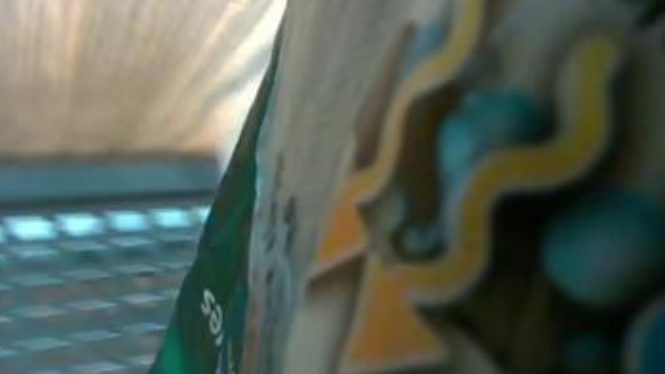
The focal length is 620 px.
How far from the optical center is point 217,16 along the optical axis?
0.983ft

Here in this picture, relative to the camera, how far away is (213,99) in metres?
0.403

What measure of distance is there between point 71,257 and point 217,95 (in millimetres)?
166

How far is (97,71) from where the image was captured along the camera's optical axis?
32.9cm

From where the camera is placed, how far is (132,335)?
0.442 m

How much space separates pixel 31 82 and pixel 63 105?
0.124ft

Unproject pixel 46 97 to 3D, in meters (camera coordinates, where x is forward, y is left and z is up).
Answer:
(0.347, 0.167, 0.052)

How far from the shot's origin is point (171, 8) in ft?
0.933

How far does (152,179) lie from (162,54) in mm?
189

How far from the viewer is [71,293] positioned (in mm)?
430

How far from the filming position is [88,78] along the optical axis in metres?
0.337

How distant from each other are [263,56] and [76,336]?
238mm

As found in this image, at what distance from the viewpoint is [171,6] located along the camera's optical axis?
0.927ft

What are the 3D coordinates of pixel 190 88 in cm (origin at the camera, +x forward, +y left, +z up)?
(37.8, 8.9, 6.2)

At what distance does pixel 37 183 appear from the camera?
44.8cm

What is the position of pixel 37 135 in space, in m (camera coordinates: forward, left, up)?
(0.403, 0.201, 0.035)
